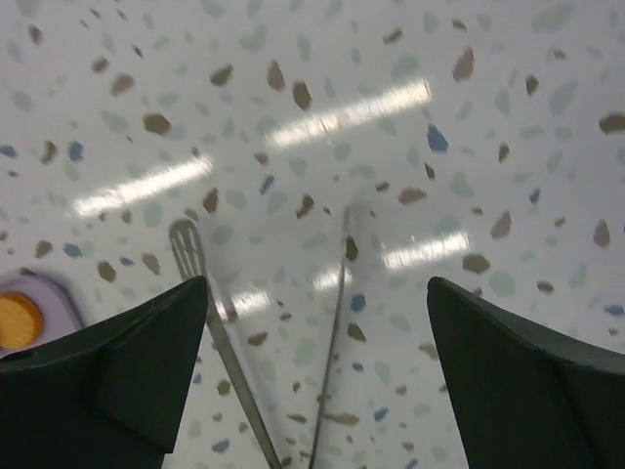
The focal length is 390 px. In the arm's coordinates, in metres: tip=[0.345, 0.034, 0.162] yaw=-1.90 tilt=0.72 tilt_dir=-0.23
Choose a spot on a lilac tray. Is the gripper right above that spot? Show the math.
Lilac tray: at (62, 321)
Where the gripper would land: (334, 232)
Offset right in the image ~ -0.233 m
Offset up in the image ~ -0.080 m
Image right, in the arm's axes = (cos(yaw), sin(yaw)) = (cos(-1.90), sin(-1.90)) = (-0.323, -0.946)
Image up, in the arm's axes = (-sin(yaw), cos(yaw)) = (0.946, -0.323)
Move = offset right * image right + offset up * image up = -0.233 * (-0.323, -0.946) + (-0.080) * (0.946, -0.323) = (0.000, 0.246) m
Goal = tip + move = (0.345, 0.034) + (0.000, 0.246) = (0.345, 0.280) m
Length of the move = sqrt(0.000**2 + 0.246**2) = 0.246 m
Lined up (within 0.02 m)? 0.246 >= 0.02, so no
